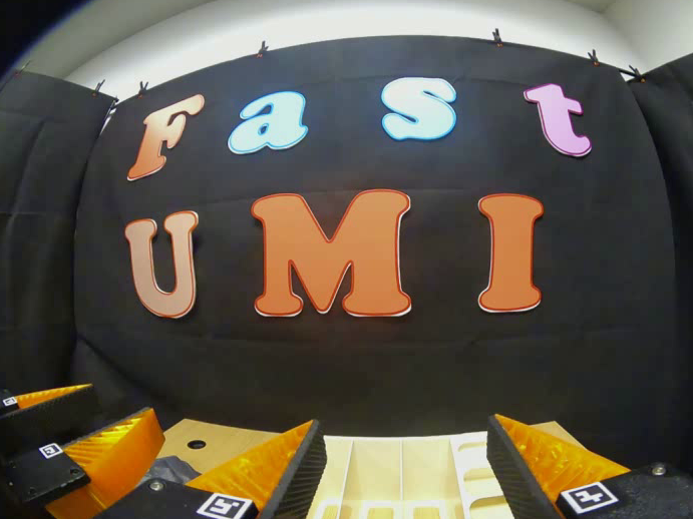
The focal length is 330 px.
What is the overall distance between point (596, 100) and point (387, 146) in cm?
70.3

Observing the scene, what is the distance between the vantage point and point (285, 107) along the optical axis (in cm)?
78.3

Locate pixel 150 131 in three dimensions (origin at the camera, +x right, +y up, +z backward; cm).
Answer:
(-64.6, 48.0, -81.4)

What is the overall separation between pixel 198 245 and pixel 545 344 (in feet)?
3.000

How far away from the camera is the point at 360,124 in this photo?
0.737 metres

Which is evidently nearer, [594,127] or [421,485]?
[421,485]

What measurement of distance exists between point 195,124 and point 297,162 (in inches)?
15.49

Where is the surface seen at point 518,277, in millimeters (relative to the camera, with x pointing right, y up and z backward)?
(392, -39, -654)

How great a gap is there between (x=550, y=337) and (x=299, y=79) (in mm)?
1028

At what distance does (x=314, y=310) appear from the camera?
723 mm

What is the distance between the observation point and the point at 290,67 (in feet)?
2.576

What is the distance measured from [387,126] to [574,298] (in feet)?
2.183

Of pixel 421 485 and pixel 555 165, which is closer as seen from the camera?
pixel 421 485

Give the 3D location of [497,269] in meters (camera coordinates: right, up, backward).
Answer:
(0.339, -0.019, -0.662)

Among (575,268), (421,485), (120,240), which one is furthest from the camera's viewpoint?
(120,240)

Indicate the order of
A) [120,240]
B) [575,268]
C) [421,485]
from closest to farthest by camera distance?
1. [421,485]
2. [575,268]
3. [120,240]

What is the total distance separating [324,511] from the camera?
39.2cm

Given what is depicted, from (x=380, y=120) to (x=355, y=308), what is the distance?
0.523 m

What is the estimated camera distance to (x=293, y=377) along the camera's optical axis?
2.390 ft

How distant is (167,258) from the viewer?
0.770 metres

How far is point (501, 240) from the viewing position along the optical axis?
66.2 cm

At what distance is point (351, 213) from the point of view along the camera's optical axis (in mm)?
712

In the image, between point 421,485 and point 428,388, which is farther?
point 428,388
